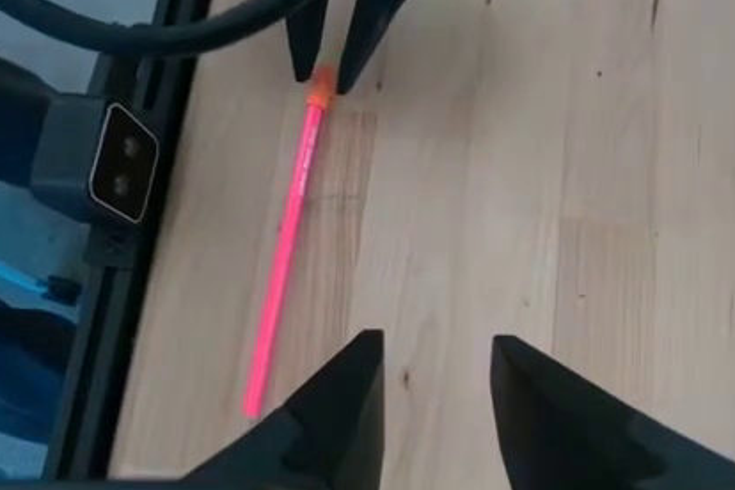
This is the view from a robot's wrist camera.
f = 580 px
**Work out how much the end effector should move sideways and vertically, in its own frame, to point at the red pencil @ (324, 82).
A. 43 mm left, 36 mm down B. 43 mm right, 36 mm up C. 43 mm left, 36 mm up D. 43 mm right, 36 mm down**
C

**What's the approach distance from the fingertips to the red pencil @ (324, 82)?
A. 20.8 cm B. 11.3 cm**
A

